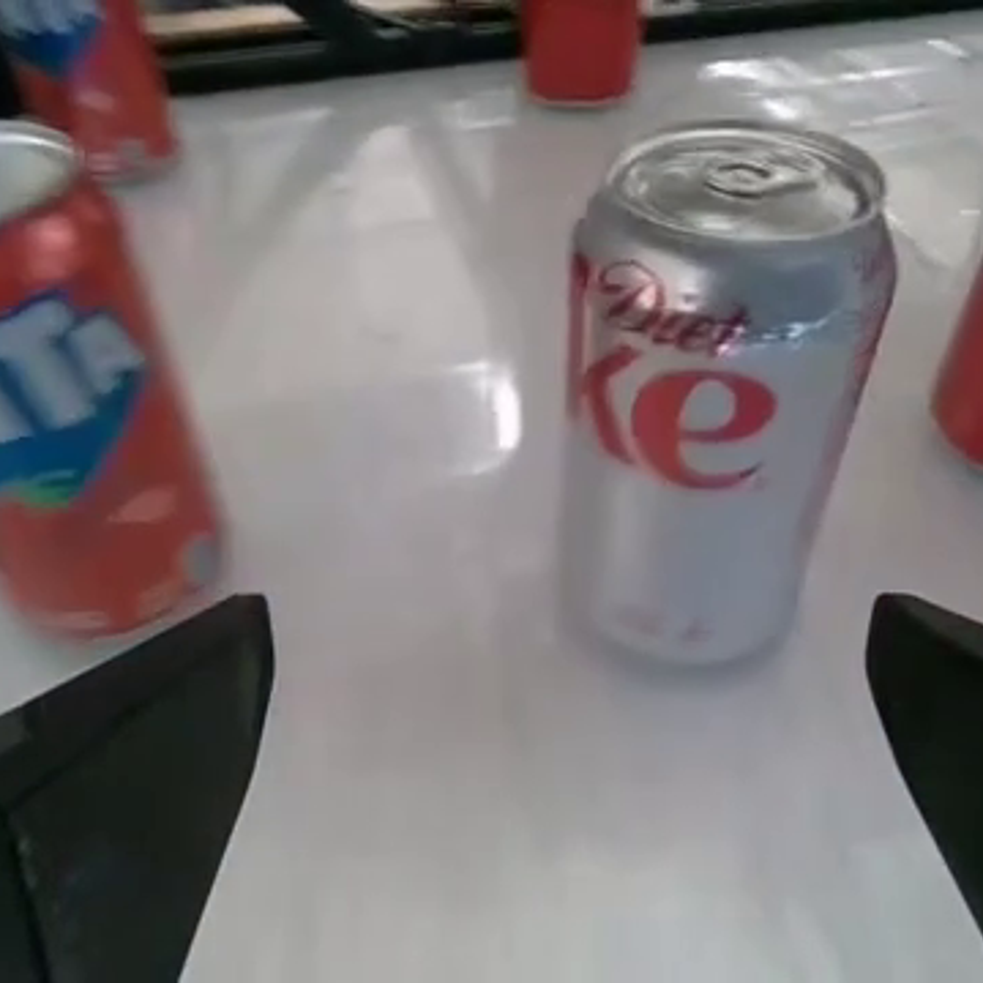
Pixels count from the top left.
- Suppose someone stood far beyond both objects, looking straight back toward the camera. Which would be farther from them, the red strawberry soda can at 77,45 or the silver can at 733,247?
- the silver can
- In a coordinate system for this image where y increases upward, would the silver can at 733,247 get a higher y value than the red strawberry soda can at 77,45?
- no
- Slicing the image top to bottom at a point between the silver can at 733,247 and the red strawberry soda can at 77,45, would the red strawberry soda can at 77,45 be in the left or right half?
- left
- Which way should the camera pan to push the red strawberry soda can at 77,45 out of the frame as quickly as possible: right or left?
- right
- Which of the red strawberry soda can at 77,45 or the silver can at 733,247 could the wrist camera touch with a shorter straight move?
- the silver can
